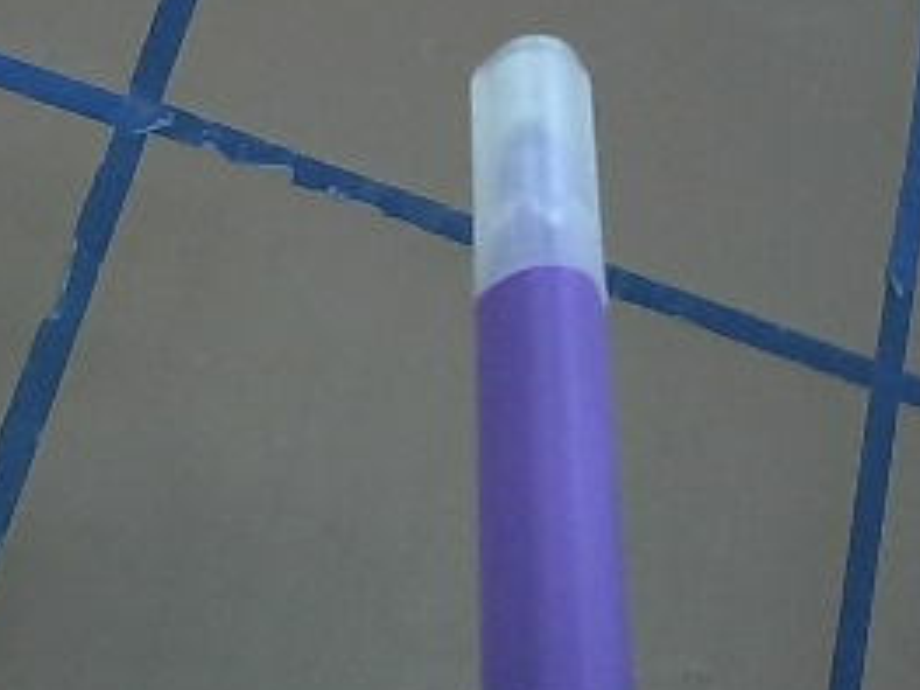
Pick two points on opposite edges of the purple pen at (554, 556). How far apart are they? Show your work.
Real size ≈ 1.5 cm
Opposite edges: (480, 562), (623, 552)
Size in pixels = sqrt((623 - 480)^2 + (562 - 552)^2) = 143 px
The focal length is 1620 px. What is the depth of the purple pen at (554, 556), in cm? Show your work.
Depth = focal length * real size / size in pixels = 1620 * 1.5 / 143 = 17.0 cm
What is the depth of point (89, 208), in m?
0.445
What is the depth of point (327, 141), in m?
0.473
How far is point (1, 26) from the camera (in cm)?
45.3
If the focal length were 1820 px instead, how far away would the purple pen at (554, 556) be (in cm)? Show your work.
Depth = focal length * real size / size in pixels = 1820 * 1.5 / 143 = 19.1 cm
